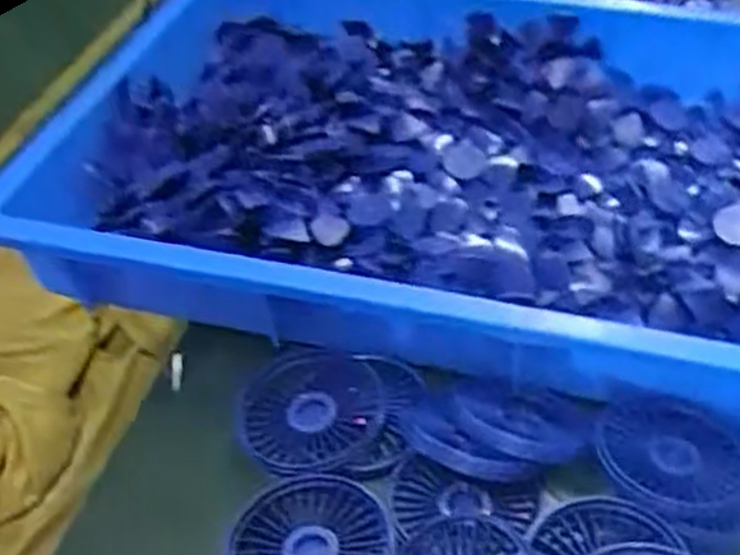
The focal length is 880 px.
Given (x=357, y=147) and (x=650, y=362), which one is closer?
(x=650, y=362)

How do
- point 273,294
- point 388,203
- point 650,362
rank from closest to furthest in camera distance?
point 650,362, point 273,294, point 388,203

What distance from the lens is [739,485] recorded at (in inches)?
18.27

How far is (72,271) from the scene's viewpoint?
593 millimetres

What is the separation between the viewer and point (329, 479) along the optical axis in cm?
50.4

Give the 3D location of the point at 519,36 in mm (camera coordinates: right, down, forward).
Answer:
(121, -194, 718)

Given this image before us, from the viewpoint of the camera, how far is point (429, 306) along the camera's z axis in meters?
0.500

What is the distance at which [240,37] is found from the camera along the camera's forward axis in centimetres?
71.8

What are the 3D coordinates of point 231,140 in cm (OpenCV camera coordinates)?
(-9.8, -9.7, 65.3)

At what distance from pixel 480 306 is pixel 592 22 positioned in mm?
308

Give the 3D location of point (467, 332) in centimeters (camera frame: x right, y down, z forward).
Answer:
(5.6, 3.2, 50.4)

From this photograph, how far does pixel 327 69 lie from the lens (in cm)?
70.4

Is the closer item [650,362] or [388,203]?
[650,362]

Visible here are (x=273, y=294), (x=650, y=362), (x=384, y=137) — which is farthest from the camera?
(x=384, y=137)

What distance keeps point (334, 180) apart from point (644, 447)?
268 millimetres

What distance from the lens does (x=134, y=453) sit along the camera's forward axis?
2.031 feet

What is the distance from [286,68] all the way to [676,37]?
0.310 meters

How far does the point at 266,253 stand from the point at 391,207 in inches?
4.18

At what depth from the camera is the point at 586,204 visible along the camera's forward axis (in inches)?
24.54

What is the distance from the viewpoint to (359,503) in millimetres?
484

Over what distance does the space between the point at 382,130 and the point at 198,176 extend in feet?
0.465

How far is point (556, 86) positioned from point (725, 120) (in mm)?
135

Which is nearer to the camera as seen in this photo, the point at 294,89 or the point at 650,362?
the point at 650,362
